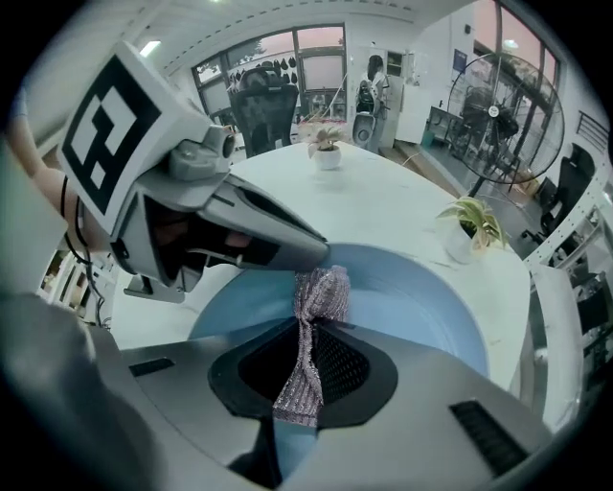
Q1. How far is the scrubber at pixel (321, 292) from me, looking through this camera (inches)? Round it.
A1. Roughly 4 inches

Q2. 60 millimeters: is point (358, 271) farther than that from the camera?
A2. Yes

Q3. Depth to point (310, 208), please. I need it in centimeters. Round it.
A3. Roughly 22 centimeters

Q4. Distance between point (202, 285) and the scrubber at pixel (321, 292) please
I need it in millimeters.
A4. Roughly 145 millimeters

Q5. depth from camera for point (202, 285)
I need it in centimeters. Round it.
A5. Roughly 15 centimeters

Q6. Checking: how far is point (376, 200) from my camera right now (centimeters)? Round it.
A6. Roughly 22 centimeters

